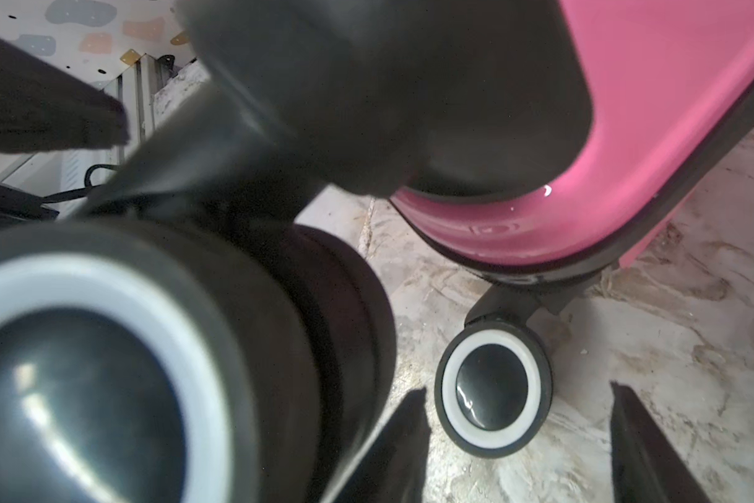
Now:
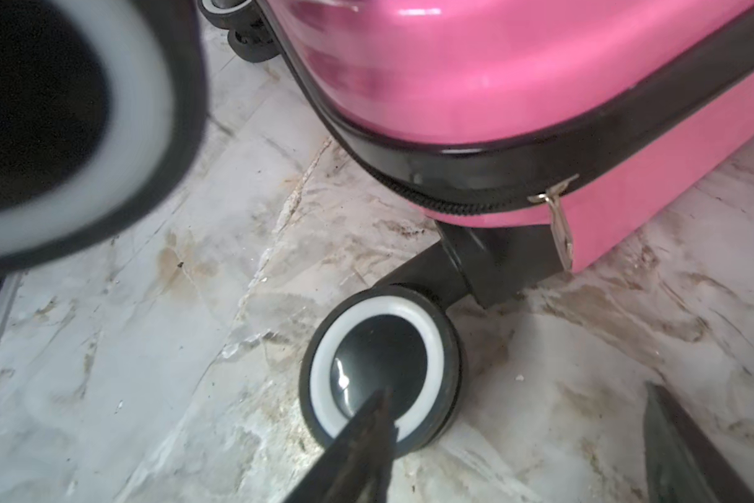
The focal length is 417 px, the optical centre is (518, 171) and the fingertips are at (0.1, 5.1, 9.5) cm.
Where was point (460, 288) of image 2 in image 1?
[533, 304]
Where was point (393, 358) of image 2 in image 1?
[500, 378]
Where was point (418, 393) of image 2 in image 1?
[525, 400]
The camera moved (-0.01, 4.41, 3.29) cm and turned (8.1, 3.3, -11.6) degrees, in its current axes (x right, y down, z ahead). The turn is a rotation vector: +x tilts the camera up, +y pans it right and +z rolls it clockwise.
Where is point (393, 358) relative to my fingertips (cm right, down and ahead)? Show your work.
Same point in image 1: (500, 378)
Lens distortion: small, but non-square pixels can throw off triangulation
Depth ≈ 14.2 cm
Right of the camera ≈ -4.3 cm
Down from the camera ≈ 5.9 cm
Offset = (right, down, depth) − fingertips = (-4.3, 5.9, 14.2) − (0.1, 5.1, 9.5) = (-4.4, 0.8, 4.7) cm
Between the fingers? no
